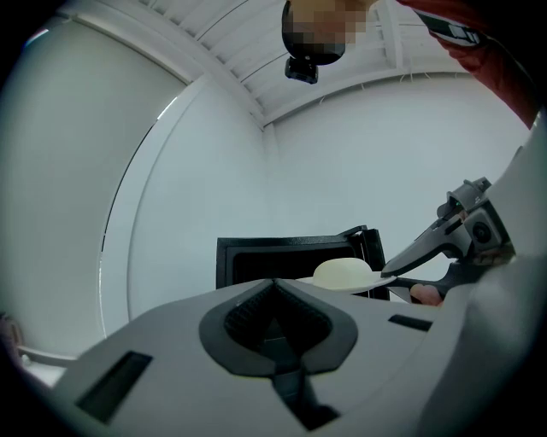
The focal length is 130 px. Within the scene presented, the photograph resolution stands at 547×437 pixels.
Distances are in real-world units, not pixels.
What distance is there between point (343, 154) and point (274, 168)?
2.352ft

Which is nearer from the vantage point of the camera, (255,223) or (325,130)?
(255,223)

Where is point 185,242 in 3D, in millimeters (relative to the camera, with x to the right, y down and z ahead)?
(-391, 116, 509)

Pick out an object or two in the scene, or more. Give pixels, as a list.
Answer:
- plate (375, 282)

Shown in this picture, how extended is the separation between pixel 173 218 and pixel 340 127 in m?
1.734

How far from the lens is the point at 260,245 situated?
0.979 feet

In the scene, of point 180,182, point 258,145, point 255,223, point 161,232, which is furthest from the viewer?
point 258,145

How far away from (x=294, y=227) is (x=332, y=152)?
2.828 feet

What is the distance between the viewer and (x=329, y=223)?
3.303ft

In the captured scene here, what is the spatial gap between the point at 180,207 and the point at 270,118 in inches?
66.26

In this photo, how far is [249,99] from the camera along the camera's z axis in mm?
1191

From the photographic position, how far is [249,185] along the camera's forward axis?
0.975 metres

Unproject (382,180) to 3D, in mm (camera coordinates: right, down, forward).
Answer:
(907, -302, 854)

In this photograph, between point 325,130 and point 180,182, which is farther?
point 325,130

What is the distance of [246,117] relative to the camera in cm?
112.8

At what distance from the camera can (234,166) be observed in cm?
86.4

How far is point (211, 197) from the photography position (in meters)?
0.672

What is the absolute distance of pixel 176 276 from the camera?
440 mm
